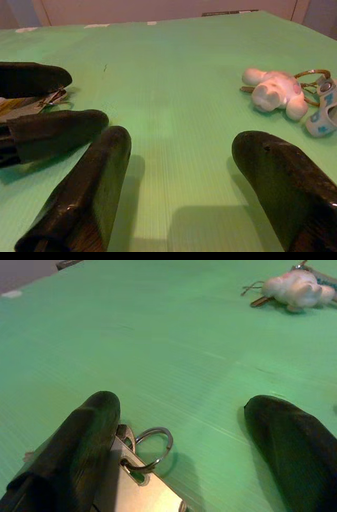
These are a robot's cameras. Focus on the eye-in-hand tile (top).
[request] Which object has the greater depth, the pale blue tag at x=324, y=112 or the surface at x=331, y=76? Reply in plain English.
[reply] Between the pale blue tag at x=324, y=112 and the surface at x=331, y=76, the more distant from the lens is the surface at x=331, y=76.
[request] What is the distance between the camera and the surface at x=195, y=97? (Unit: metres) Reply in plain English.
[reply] The depth of the surface at x=195, y=97 is 0.176 metres.
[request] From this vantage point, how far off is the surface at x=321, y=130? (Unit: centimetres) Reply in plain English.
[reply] The surface at x=321, y=130 appears at a camera distance of 12.5 centimetres.
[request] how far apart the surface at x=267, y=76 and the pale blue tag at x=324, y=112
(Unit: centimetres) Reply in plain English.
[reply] The Euclidean distance from the surface at x=267, y=76 to the pale blue tag at x=324, y=112 measures 4.4 centimetres.
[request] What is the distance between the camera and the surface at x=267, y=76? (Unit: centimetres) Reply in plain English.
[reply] From where the picture was taken, the surface at x=267, y=76 is about 15.5 centimetres away.
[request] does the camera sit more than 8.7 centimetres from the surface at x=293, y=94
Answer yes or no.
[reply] yes
